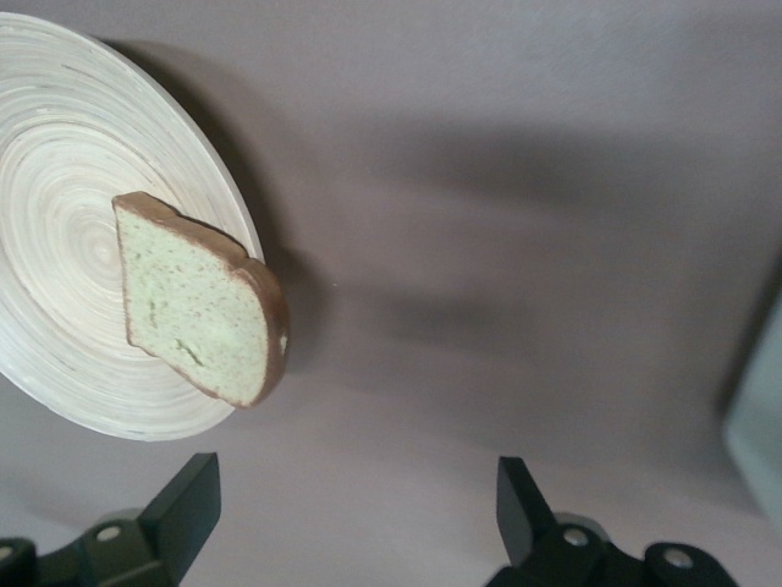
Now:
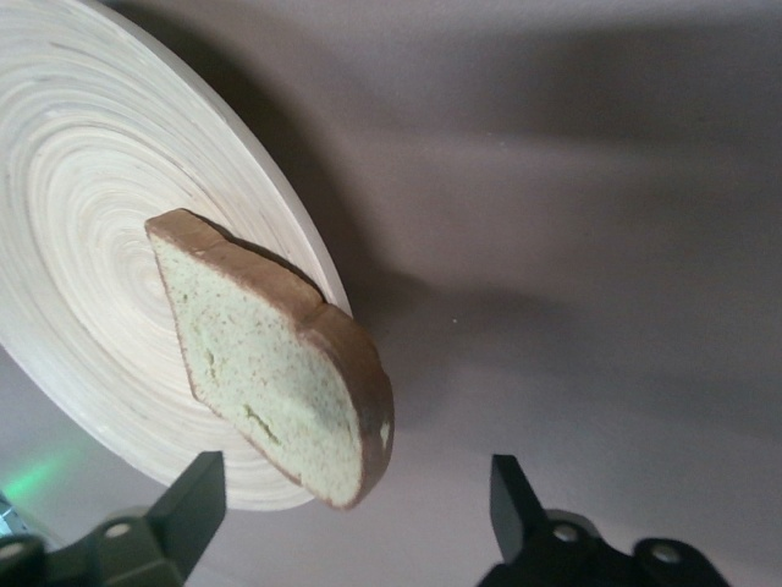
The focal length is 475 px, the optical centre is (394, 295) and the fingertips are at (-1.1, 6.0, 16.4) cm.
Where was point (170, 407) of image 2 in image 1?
[99, 359]
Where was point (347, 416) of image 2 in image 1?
[259, 328]
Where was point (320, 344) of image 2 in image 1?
[246, 277]
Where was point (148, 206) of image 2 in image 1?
[111, 187]
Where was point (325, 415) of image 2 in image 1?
[244, 331]
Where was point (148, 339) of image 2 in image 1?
[87, 298]
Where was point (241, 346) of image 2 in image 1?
[183, 289]
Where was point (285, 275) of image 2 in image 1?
[221, 238]
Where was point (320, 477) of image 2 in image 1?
[234, 384]
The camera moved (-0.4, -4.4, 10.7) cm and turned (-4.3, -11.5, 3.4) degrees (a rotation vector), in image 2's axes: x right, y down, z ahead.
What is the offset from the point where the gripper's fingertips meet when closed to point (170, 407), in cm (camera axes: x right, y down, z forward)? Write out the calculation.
In image 1: (99, 359)
Lens distortion: small
With the camera's turn undone = (99, 359) rotated by (4.3, 11.5, -3.4) degrees = (222, 332)
Parallax in y = 332 - 407 = -75 px
Pixels from centre = 332 - 295 = 37 px
Depth = (focal length * move down - pixels from centre * move ahead) / parallax = (475 * (-4.4) - 37 * 10.7) / (-75) = (-2090 - 395.9) / (-75) = -2485.9 / (-75) = 33.1 cm
Right of the camera: about -15.8 cm
Down from the camera: about 7.9 cm
From the fingertips = (right, down, depth) - fingertips = (-15.8, 7.9, 33.1) - (-1.1, 6.0, 16.4) = (-14.7, 1.9, 16.7) cm
Between the fingers? no
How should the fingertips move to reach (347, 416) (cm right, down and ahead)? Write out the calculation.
In image 1: (259, 328)
Lens distortion: small
With the camera's turn undone = (259, 328) rotated by (4.3, 11.5, -3.4) degrees = (359, 297)
Parallax in y = 297 - 416 = -119 px
Pixels from centre = 297 - 295 = 2 px
Depth = (focal length * move down - pixels from centre * move ahead) / parallax = (475 * (-4.4) - 2 * 10.7) / (-119) = (-2090 - 21.4) / (-119) = -2111.4 / (-119) = 17.7 cm
Right of the camera = (x - centre x) * depth / focal length = (347 - 394) * 17.7 / 475 = -1.8 cm
Down from the camera = (y - centre y) * depth / focal length = (416 - 295) * 17.7 / 475 = 4.5 cm
From the fingertips = (right, down, depth) - fingertips = (-1.8, 4.5, 17.7) - (-1.1, 6.0, 16.4) = (-0.7, -1.5, 1.3) cm
Between the fingers? maybe
